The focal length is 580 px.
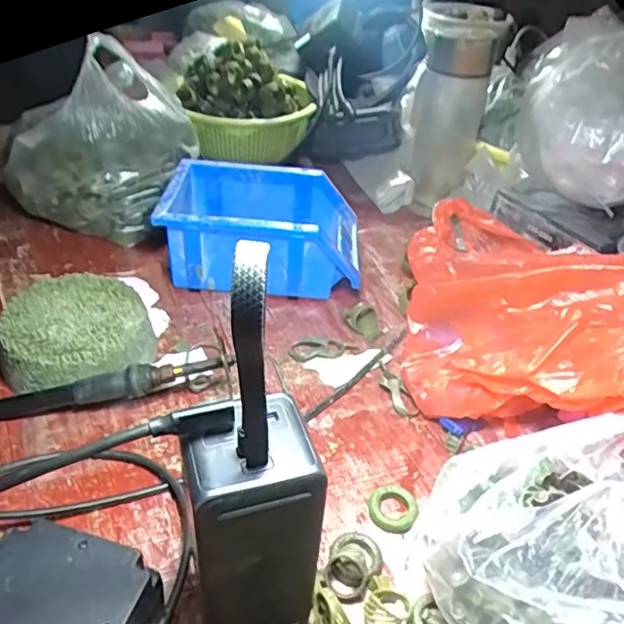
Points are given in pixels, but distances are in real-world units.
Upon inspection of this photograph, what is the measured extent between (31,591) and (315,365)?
258 mm

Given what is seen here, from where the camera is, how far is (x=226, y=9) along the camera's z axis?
1.082 m

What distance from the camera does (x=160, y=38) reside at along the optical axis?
64.50 inches

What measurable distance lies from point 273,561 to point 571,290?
279mm

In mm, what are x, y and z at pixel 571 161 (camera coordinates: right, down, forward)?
(217, -126, 481)

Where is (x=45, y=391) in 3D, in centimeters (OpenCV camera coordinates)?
(-18.5, 5.5, 40.1)

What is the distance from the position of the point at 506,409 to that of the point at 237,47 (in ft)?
2.056

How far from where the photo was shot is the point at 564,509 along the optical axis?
0.960ft

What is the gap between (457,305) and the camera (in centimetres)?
44.8

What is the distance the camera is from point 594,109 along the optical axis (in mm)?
461

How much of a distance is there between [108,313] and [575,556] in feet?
1.132

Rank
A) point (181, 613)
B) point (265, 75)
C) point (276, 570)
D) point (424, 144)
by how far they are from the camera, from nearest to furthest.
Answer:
point (276, 570) < point (181, 613) < point (424, 144) < point (265, 75)

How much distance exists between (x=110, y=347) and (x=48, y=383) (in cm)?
4.8

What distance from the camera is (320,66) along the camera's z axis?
0.820 m

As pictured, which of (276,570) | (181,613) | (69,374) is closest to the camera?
(276,570)

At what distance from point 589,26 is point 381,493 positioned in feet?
1.442

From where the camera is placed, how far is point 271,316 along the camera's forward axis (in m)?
0.532

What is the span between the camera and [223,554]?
236 millimetres

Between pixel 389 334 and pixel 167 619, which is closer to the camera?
pixel 167 619

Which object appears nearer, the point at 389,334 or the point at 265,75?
the point at 389,334

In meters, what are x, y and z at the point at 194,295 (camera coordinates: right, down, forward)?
(-0.110, -0.015, 0.542)

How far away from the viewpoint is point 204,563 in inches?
9.43

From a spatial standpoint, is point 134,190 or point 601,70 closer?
point 601,70
